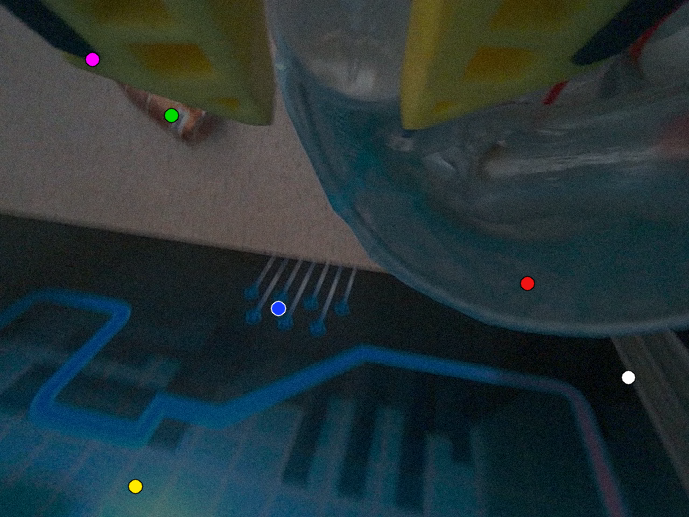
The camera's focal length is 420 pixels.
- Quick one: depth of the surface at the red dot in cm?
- Roughly 21.6 cm from the viewpoint.
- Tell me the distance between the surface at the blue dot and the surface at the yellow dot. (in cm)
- Best guess: 22.2 cm.
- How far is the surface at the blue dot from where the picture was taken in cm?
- About 47.9 cm.
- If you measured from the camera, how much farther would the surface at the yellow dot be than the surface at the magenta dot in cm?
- Depth difference is 24.0 cm.
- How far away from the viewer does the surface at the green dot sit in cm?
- It's roughly 42.7 cm from the lens.
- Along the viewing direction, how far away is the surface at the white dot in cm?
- I'd say 41.4 cm.
